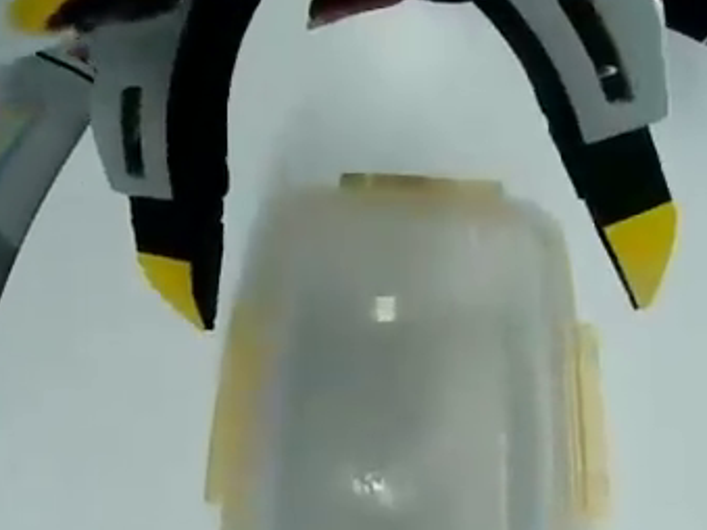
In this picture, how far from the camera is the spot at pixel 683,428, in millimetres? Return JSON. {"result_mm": 168}
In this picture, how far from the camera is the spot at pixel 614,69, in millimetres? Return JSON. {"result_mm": 69}
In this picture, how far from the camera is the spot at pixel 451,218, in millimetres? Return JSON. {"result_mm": 249}
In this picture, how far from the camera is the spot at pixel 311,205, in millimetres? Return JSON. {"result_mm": 262}
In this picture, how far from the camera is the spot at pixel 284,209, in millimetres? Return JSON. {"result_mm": 262}
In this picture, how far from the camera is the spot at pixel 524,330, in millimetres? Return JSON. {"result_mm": 206}
